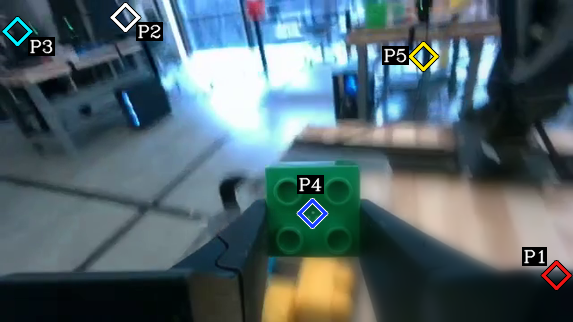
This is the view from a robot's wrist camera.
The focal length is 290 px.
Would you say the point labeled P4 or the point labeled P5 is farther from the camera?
the point labeled P5
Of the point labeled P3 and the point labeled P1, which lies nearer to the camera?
the point labeled P1
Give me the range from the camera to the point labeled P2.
3.45 metres
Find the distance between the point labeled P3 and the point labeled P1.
4.02 metres
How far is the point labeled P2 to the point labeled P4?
4.28 metres
